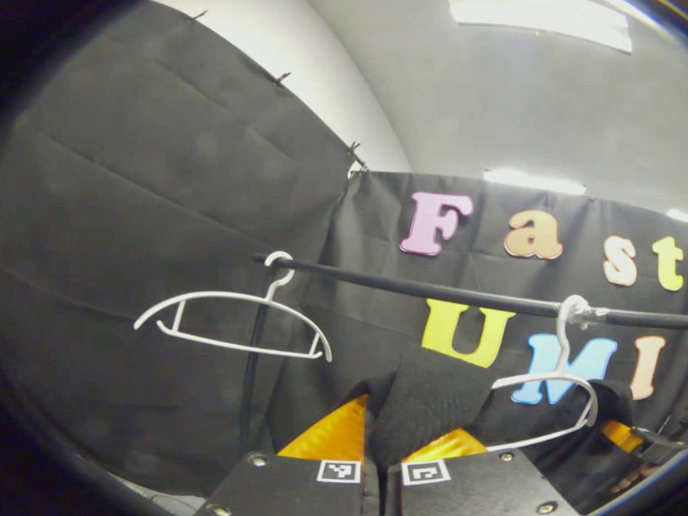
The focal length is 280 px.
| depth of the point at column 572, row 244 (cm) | 78.3 |
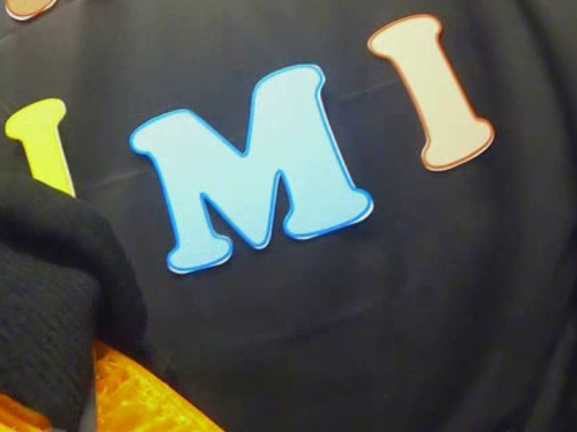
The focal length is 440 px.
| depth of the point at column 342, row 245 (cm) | 68.2 |
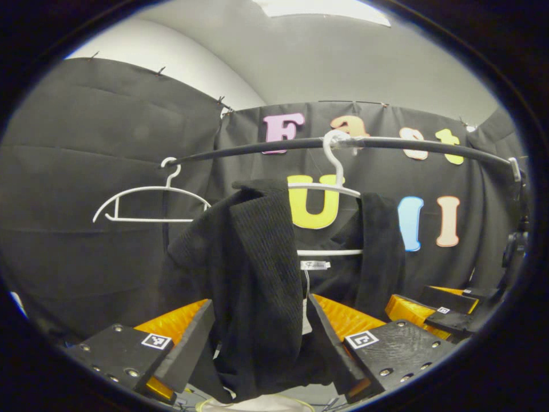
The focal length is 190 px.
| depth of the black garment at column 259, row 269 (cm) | 15.9 |
